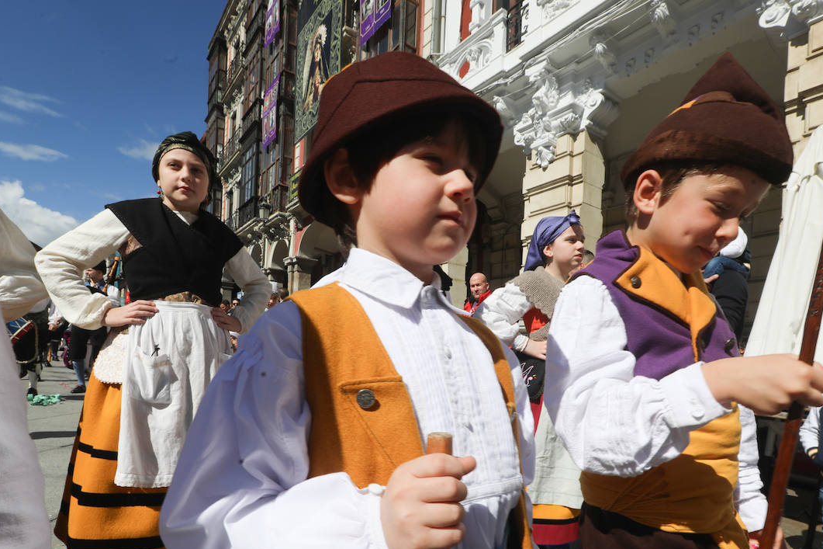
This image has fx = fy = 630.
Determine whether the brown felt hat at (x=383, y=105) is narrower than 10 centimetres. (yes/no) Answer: No.
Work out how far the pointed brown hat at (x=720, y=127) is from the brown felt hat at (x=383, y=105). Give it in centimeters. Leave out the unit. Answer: 52.9
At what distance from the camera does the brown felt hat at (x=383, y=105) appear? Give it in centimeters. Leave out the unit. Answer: 78.6
